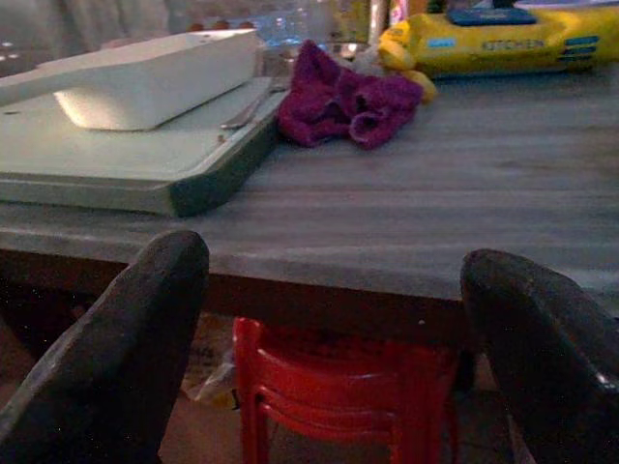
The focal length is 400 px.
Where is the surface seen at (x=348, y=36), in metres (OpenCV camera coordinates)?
(0.067, -0.350, 0.704)

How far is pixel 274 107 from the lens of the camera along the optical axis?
34.0 centimetres

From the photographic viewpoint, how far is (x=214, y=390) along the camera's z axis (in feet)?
3.113

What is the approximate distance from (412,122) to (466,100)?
0.084 m

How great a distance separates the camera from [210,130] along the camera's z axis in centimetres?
30.3

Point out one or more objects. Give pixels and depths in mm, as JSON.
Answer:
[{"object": "purple cloth", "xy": [349, 101], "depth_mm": 335}]

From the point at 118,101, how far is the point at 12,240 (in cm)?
12.4

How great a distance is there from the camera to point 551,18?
42.8 centimetres

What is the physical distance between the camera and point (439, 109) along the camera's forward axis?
0.368m

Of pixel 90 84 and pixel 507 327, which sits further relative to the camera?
pixel 90 84

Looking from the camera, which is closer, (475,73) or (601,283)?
(601,283)

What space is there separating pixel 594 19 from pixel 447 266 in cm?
39.5

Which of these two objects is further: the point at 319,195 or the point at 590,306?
the point at 319,195

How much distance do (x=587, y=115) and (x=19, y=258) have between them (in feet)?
1.452

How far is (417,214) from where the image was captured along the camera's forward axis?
21.8 centimetres

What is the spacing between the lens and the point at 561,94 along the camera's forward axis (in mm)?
380

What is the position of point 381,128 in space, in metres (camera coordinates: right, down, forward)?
(0.055, -0.080, 0.307)

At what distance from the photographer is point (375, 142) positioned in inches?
11.79
